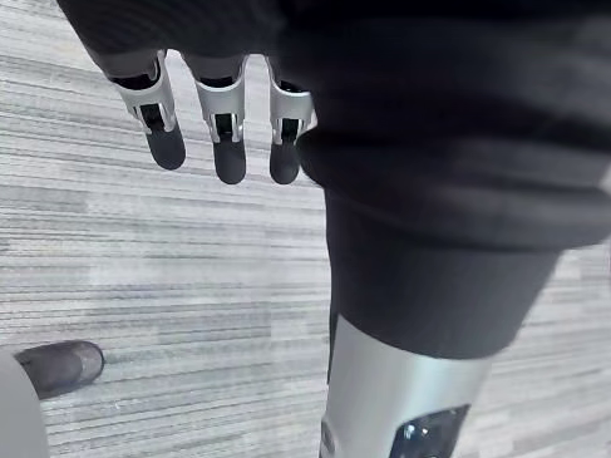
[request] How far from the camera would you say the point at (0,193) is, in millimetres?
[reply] roughly 491 millimetres
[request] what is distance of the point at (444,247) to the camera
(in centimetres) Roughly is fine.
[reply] roughly 6 centimetres
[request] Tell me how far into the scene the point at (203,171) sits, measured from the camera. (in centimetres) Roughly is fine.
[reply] roughly 61 centimetres
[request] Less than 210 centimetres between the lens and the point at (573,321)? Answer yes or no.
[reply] yes
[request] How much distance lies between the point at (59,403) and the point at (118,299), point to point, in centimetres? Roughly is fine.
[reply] roughly 15 centimetres
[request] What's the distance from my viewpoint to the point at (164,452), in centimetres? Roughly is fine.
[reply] roughly 53 centimetres
